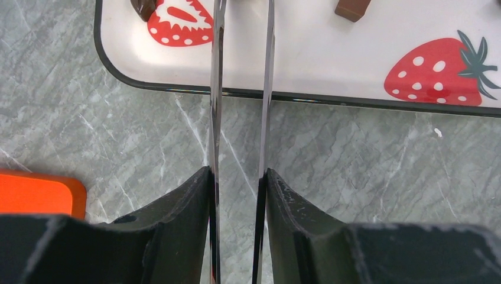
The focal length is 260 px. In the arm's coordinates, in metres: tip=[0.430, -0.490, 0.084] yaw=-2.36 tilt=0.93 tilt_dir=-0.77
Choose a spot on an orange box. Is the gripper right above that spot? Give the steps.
Orange box: at (35, 193)
Where the gripper would land: (244, 167)
Error right in the picture ≈ -0.170 m
Error up in the picture ≈ -0.023 m
Picture right, in the arm's axes = (cos(yaw), sin(yaw)) = (cos(-2.36), sin(-2.36)) = (-0.710, -0.704)
Picture up, in the arm's axes = (-sin(yaw), cos(yaw)) = (0.704, -0.710)
Move = error right × picture right + error up × picture up = -0.170 × (-0.710, -0.704) + (-0.023) × (0.704, -0.710) = (0.105, 0.136) m
Goal = tip + move = (0.430, -0.490) + (0.105, 0.136) = (0.535, -0.354) m
Distance to move = √(0.105² + 0.136²) = 0.172 m
Lined up (within 0.02 m)? 0.172 ≥ 0.02, so no
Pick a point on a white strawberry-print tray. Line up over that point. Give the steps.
White strawberry-print tray: at (413, 58)
Where the gripper would land: (244, 167)
Error right in the picture ≈ 0.132 m
Error up in the picture ≈ 0.087 m
Picture right, in the arm's axes = (cos(yaw), sin(yaw)) = (cos(-2.36), sin(-2.36)) = (-0.710, -0.704)
Picture up, in the arm's axes = (-sin(yaw), cos(yaw)) = (0.704, -0.710)
Move = error right × picture right + error up × picture up = 0.132 × (-0.710, -0.704) + 0.087 × (0.704, -0.710) = (-0.032, -0.155) m
Goal = tip + move = (0.430, -0.490) + (-0.032, -0.155) = (0.398, -0.645) m
Distance to move = √((-0.032)² + (-0.155)²) = 0.158 m
Lined up before moving (within 0.02 m)? 0.158 ≥ 0.02, so no
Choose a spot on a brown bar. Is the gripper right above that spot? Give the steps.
Brown bar: at (348, 12)
Where the gripper would land: (244, 167)
Error right in the picture ≈ 0.077 m
Error up in the picture ≈ 0.118 m
Picture right, in the arm's axes = (cos(yaw), sin(yaw)) = (cos(-2.36), sin(-2.36)) = (-0.710, -0.704)
Picture up, in the arm's axes = (-sin(yaw), cos(yaw)) = (0.704, -0.710)
Move = error right × picture right + error up × picture up = 0.077 × (-0.710, -0.704) + 0.118 × (0.704, -0.710) = (0.028, -0.138) m
Goal = tip + move = (0.430, -0.490) + (0.028, -0.138) = (0.458, -0.628) m
Distance to move = √(0.028² + (-0.138)²) = 0.141 m
Lined up (within 0.02 m)? 0.141 ≥ 0.02, so no
